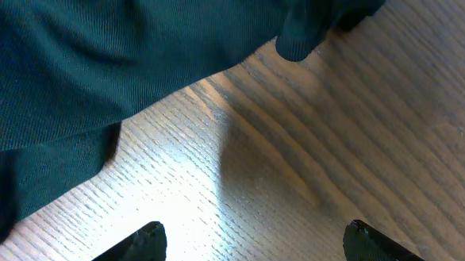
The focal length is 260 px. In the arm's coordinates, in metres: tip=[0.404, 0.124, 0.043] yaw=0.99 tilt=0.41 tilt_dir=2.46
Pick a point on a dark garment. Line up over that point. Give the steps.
Dark garment: pixel (99, 55)
Spot straight below the gripper: (250, 197)
Error right in the picture: about -0.072 m
Error up in the picture: about 0.073 m
Picture right, in the arm's axes = (cos(yaw), sin(yaw)) = (cos(0.99), sin(0.99)) = (0.549, 0.836)
Picture up, in the arm's axes = (-sin(yaw), cos(yaw)) = (-0.836, 0.549)
Move = error right * picture right + error up * picture up = -0.072 * (0.549, 0.836) + 0.073 * (-0.836, 0.549) = (-0.101, -0.020) m
Goal = tip + move = (0.404, 0.124) + (-0.101, -0.020) = (0.303, 0.104) m
Length of the move = sqrt((-0.101)^2 + (-0.020)^2) = 0.103 m
Already lined up (within 0.02 m)? 0.103 >= 0.02, so no
